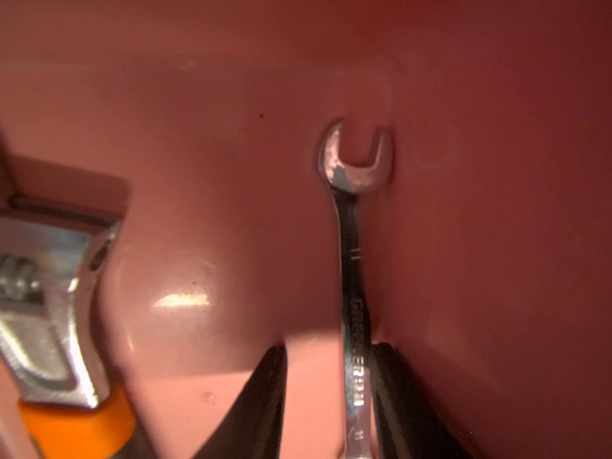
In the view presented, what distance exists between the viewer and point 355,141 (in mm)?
74

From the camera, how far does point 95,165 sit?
66mm

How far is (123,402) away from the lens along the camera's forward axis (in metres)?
0.085

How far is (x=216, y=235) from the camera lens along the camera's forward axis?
77mm

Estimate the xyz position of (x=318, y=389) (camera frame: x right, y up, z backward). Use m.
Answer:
(0.005, -0.055, -0.096)

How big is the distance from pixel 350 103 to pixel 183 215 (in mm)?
55

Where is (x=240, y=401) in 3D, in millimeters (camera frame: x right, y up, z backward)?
(-17, -41, -69)

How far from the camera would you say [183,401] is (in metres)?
0.094

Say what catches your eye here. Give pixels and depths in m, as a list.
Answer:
- small silver wrench (354, 278): 0.085 m
- orange-handled adjustable wrench (34, 310): 0.067 m

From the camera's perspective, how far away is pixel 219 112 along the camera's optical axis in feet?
0.219

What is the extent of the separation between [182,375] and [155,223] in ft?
0.165

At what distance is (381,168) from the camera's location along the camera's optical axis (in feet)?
0.246

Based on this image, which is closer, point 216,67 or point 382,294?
point 216,67

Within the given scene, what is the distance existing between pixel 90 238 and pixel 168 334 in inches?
1.42

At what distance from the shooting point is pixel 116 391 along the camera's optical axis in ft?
0.272

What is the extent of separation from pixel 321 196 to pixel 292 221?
1.1cm
